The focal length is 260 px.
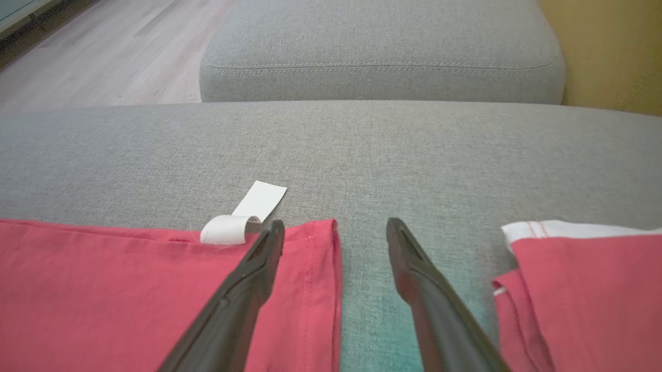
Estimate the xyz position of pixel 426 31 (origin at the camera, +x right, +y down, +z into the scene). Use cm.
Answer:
(12.5, -23.0, 32.9)

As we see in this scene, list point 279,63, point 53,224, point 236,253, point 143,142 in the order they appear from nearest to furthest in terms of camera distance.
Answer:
point 236,253, point 53,224, point 143,142, point 279,63

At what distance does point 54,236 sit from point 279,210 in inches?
5.74

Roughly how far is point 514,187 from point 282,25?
37.8cm

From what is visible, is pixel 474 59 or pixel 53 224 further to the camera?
pixel 474 59

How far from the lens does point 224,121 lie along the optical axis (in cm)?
24.0

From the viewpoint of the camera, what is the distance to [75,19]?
158.3 centimetres

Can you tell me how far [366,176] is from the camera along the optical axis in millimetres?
178

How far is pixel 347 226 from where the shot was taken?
0.15m

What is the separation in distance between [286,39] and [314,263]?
35.2 centimetres

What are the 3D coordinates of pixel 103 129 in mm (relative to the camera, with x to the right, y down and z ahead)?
(-233, -79, 251)

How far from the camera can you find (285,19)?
37.5cm

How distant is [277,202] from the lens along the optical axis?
0.551 ft

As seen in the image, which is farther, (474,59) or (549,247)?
(474,59)

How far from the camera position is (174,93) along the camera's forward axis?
37.17 inches

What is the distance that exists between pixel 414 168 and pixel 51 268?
233 millimetres

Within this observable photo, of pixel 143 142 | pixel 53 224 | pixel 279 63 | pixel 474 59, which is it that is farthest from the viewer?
pixel 279 63

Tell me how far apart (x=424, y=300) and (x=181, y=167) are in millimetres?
200

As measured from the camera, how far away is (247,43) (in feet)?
1.21

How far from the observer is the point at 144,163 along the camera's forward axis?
0.21m

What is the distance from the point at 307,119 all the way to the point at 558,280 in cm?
20.5

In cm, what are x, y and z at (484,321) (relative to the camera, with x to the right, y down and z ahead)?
(7.3, 5.5, 12.0)

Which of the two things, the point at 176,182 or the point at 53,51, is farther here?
the point at 53,51
